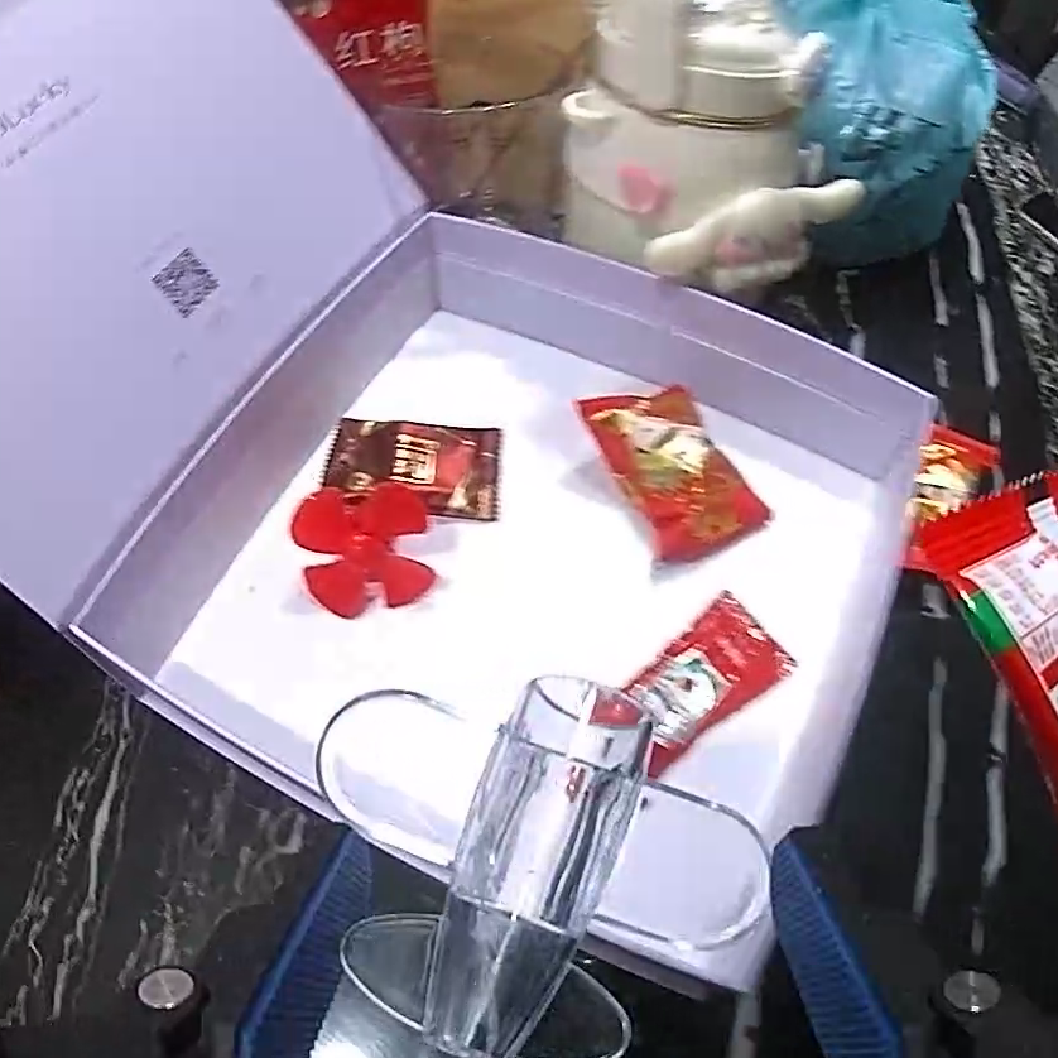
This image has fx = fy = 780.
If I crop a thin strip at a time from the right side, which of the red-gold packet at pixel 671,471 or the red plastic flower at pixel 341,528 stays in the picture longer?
the red plastic flower
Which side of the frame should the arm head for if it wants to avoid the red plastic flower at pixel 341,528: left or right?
right
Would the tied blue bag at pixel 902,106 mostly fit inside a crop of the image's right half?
yes
